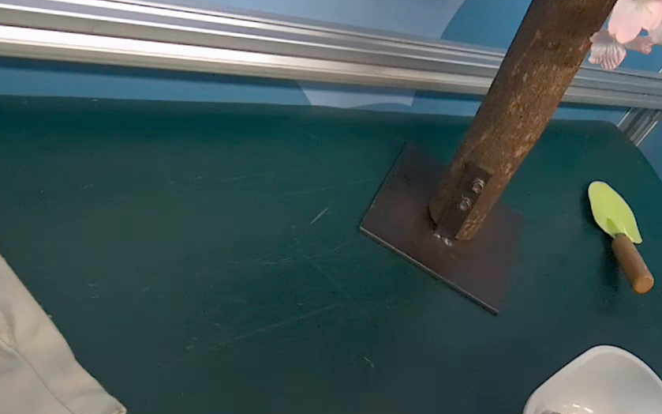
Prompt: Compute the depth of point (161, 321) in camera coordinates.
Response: Approx. 13.5 inches

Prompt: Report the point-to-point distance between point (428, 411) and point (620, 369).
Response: Approx. 6.3 inches

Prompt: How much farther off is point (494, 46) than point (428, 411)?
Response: Approx. 8.1 inches

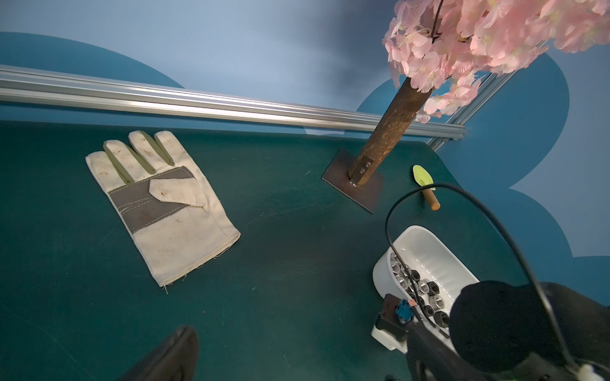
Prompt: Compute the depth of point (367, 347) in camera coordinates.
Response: Approx. 12.7 inches

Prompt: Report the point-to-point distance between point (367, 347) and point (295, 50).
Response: Approx. 19.0 inches

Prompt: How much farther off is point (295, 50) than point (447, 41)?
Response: Approx. 4.8 inches

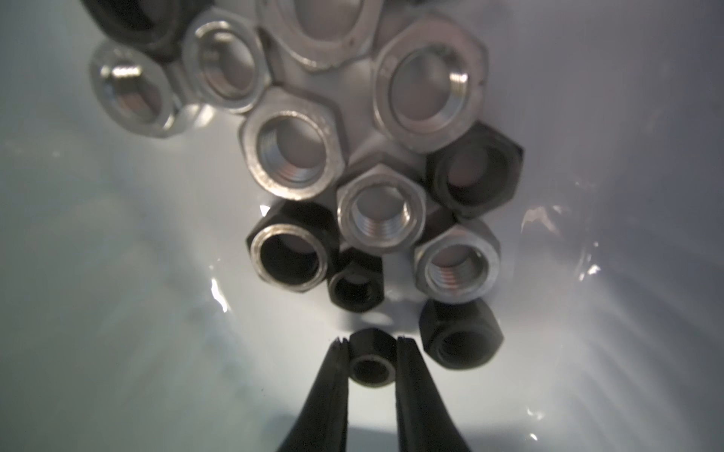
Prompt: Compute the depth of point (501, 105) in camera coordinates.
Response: Approx. 2.5 inches

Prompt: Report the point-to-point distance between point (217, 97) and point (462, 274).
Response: Approx. 3.3 inches

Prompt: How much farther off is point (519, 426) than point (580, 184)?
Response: Approx. 2.1 inches

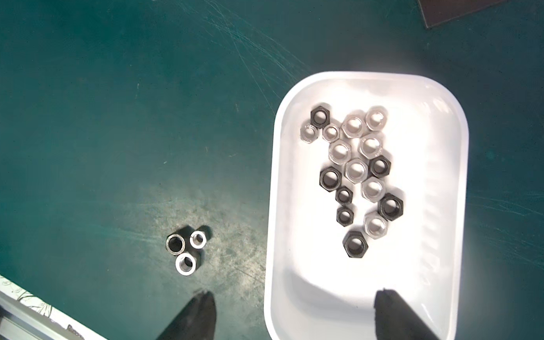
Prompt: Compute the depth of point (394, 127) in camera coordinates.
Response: Approx. 10.8 inches

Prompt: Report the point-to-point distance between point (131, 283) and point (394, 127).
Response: Approx. 13.7 inches

